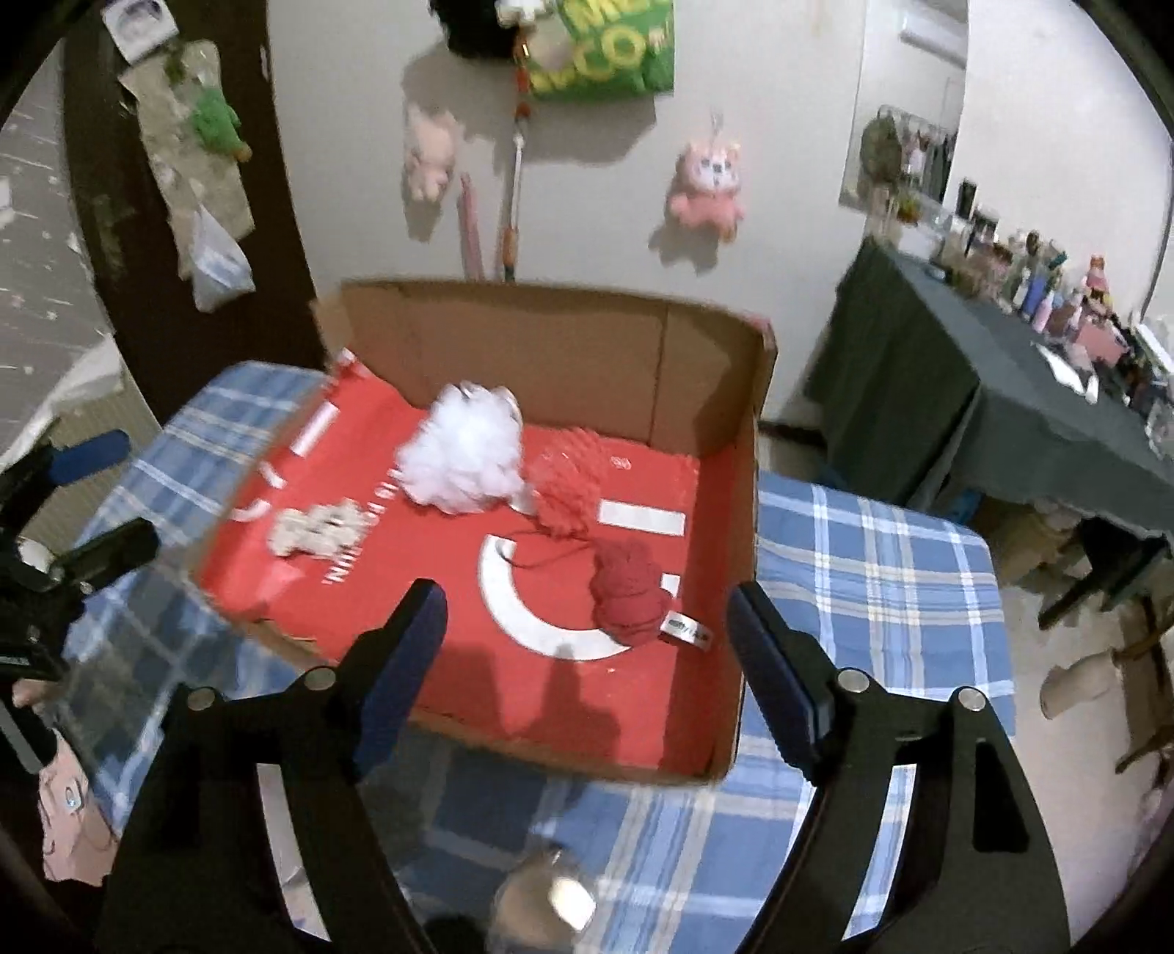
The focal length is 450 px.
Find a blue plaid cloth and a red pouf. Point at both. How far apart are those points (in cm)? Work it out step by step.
Blue plaid cloth: at (894, 591), depth ~ 28.5 cm
Red pouf: at (633, 604), depth ~ 25.7 cm
Offset in the image plane ~ 21.5 cm
Depth offset = 28.5 - 25.7 = 2.8 cm
Straight-line distance = sqrt(offset in the image plane**2 + depth offset**2) = sqrt(21.5**2 + 2.8**2) = 21.7 cm
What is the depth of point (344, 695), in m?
0.065
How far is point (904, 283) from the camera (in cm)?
68.6
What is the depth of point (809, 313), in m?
1.108
